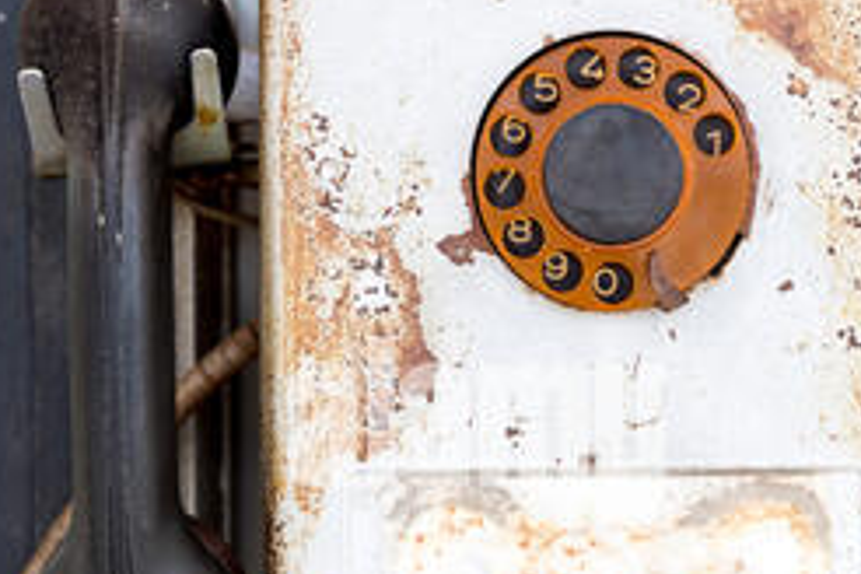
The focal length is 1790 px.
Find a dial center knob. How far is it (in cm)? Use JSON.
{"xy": [614, 173], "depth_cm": 47.8}
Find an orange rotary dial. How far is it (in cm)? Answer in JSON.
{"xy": [614, 173], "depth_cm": 47.8}
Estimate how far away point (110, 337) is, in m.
0.49
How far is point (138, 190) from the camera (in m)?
0.50
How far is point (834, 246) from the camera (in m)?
0.50
